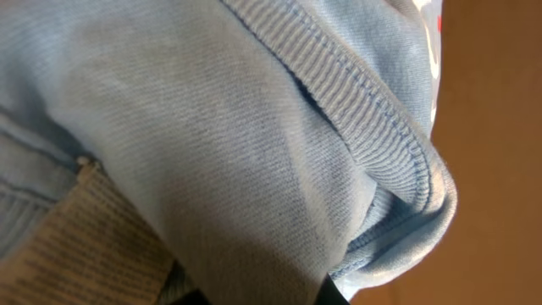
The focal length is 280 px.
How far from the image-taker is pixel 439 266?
1.372ft

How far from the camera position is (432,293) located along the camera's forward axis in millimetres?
455

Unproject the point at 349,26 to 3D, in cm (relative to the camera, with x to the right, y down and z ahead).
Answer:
(2.5, -4.0, 8.7)

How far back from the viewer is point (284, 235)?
62 millimetres

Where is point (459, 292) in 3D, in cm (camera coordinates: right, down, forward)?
(27.3, 20.3, 39.7)

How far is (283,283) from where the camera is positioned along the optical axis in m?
0.061

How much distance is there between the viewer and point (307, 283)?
65 millimetres

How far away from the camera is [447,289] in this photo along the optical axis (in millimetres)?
420

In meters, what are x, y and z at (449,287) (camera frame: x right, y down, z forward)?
(0.270, 0.204, 0.414)

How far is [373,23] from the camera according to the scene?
0.088m

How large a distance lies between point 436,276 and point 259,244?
48.8cm

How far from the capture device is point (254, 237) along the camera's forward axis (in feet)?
0.199

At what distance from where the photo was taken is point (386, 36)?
9.0cm
